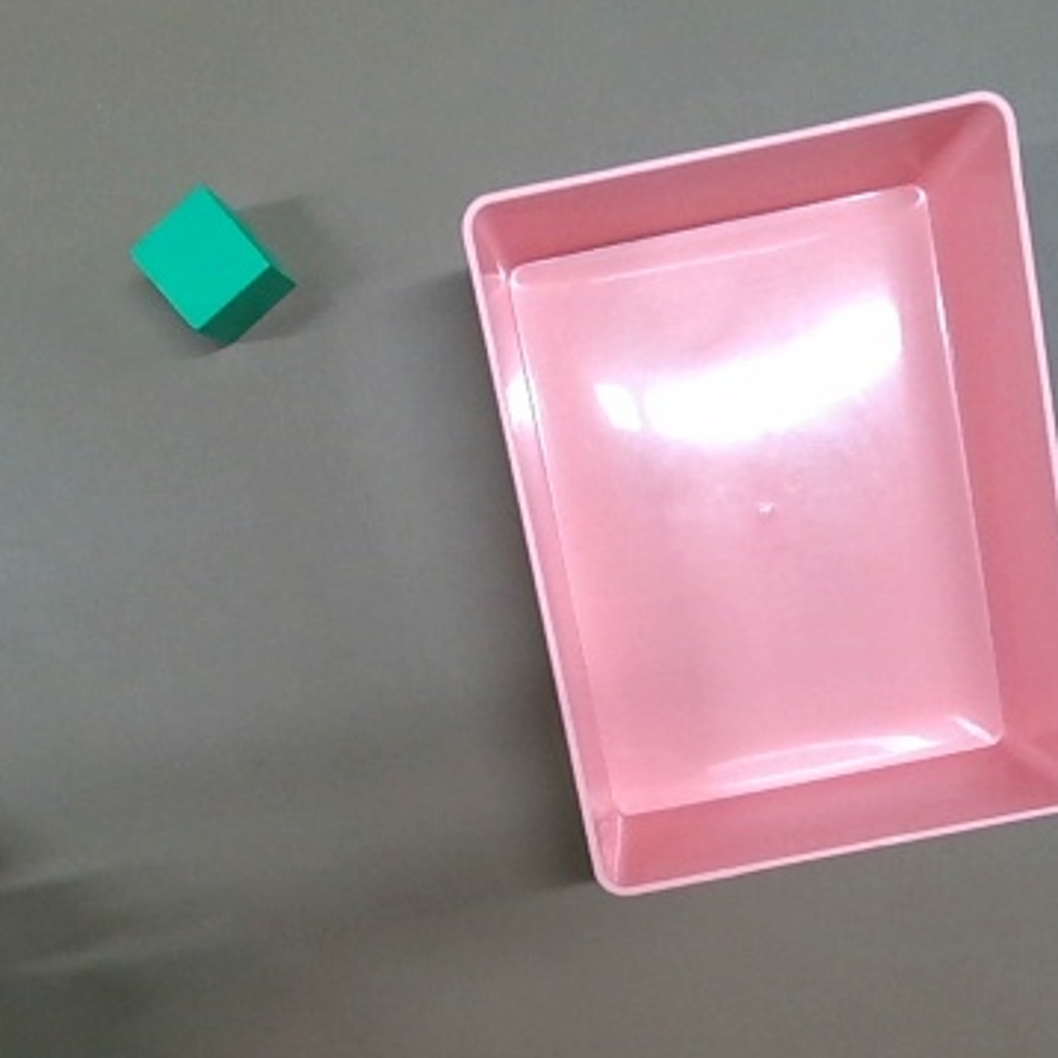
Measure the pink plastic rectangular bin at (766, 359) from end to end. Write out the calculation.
Real span ≈ 32.1 cm
Edge pixels: (731, 145), (876, 842)
Span in the image = sqrt((876 - 731)^2 + (842 - 145)^2) = 712 px
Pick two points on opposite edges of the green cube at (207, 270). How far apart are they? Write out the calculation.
Real span ≈ 5.1 cm
Edge pixels: (170, 304), (250, 233)
Span in the image = sqrt((250 - 170)^2 + (304 - 233)^2) = 107 px
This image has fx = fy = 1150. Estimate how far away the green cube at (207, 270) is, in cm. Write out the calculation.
Distance = focal length * real span / span in the image = 1150 * 5.1 / 107 = 54.8 cm
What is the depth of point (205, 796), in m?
0.64
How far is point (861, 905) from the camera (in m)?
0.64
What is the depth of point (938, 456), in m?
0.60
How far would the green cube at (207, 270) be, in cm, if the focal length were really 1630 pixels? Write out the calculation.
Distance = focal length * real span / span in the image = 1630 * 5.1 / 107 = 77.7 cm
